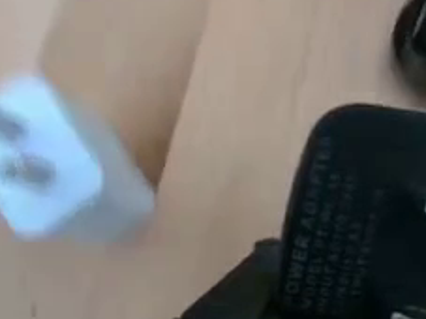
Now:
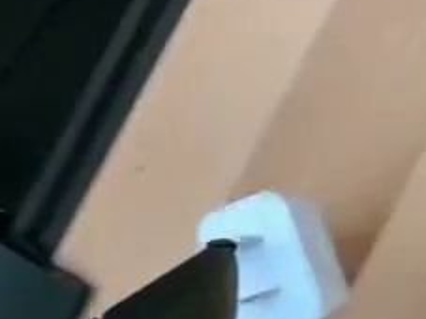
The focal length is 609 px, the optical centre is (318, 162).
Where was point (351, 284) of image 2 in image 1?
[155, 189]
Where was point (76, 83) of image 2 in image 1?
out of view
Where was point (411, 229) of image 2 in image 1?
[204, 120]
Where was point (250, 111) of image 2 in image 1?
[19, 48]
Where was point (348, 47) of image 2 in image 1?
out of view
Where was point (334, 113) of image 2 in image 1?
[106, 31]
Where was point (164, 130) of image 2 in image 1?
out of view
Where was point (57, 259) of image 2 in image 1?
out of view
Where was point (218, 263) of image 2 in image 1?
on the gripper
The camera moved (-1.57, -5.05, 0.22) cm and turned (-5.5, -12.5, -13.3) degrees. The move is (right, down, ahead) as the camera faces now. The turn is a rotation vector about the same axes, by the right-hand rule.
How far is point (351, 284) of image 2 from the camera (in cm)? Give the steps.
Match in image 1: (155, 189)
Lens distortion: small
Without the rotation = (155, 189) rotated by (5.5, 12.5, 13.3) degrees = (295, 109)
Shift in y = 109 - 284 = -175 px
Pixels from centre = 109 - 162 = -53 px
Depth = (focal length * move down - pixels from centre * move ahead) / shift = (609 * (-5.05) - (-53) * 0.22) / (-175) = (-3075.45 - (-11.66)) / (-175) = -3063.79 / (-175) = 17.5 cm
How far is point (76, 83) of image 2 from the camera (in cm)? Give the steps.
Match in image 1: out of view, so can't triangulate
Depth ≈ 20.0 cm
